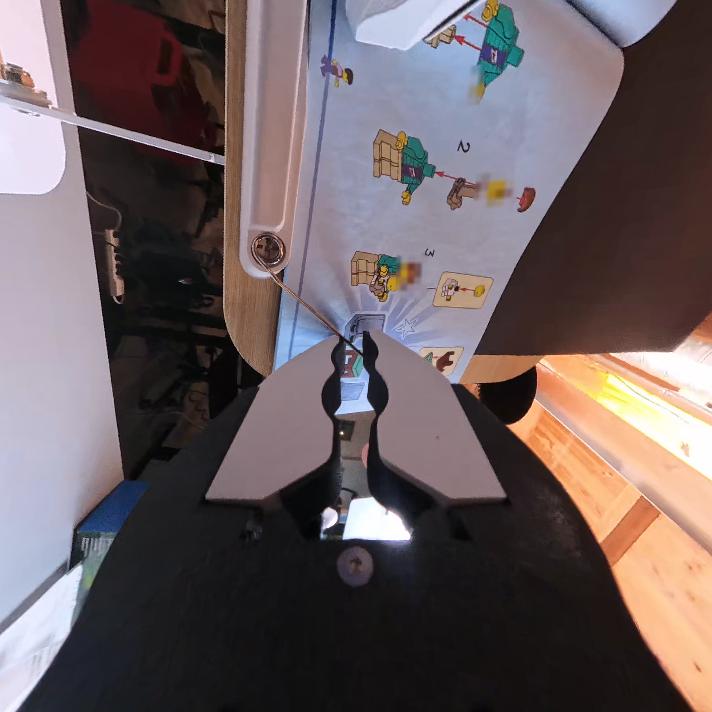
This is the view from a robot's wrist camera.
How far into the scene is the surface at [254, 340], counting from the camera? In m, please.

Around 0.132 metres

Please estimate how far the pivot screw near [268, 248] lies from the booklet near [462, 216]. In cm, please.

Around 7.8 centimetres

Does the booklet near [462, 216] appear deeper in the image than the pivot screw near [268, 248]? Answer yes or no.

Yes

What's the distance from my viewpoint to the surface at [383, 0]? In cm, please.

Around 6.2 centimetres

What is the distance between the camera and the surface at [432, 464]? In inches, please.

Around 2.8 inches

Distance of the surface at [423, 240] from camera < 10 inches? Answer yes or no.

Yes

